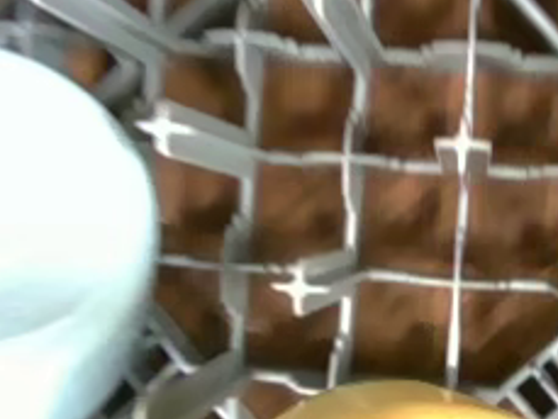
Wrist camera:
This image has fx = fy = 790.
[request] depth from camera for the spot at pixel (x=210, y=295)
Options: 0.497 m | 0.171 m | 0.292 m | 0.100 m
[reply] 0.292 m
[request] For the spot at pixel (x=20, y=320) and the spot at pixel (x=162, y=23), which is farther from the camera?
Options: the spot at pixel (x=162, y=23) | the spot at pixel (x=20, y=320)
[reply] the spot at pixel (x=162, y=23)
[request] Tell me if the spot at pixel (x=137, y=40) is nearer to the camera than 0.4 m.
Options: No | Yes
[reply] Yes
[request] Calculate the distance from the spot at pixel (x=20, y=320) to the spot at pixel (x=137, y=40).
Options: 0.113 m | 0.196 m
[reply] 0.113 m
